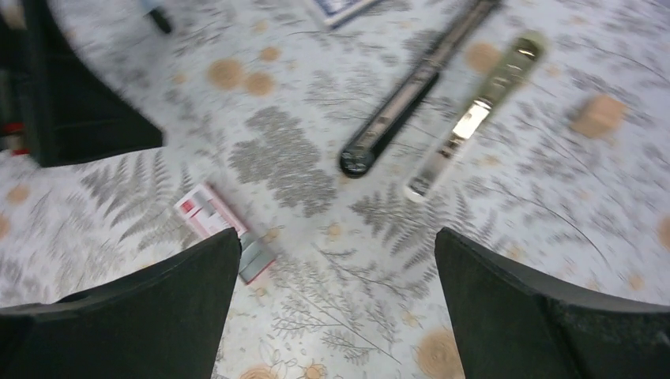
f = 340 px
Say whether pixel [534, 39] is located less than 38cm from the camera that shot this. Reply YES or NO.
YES

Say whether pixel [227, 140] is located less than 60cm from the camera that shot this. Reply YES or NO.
YES

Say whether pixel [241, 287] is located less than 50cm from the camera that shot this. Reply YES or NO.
YES

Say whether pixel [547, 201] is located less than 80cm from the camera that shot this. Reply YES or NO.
YES

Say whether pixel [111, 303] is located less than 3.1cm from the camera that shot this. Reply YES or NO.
NO

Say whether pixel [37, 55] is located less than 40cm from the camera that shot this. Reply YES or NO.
YES

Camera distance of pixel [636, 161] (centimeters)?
About 35.2cm

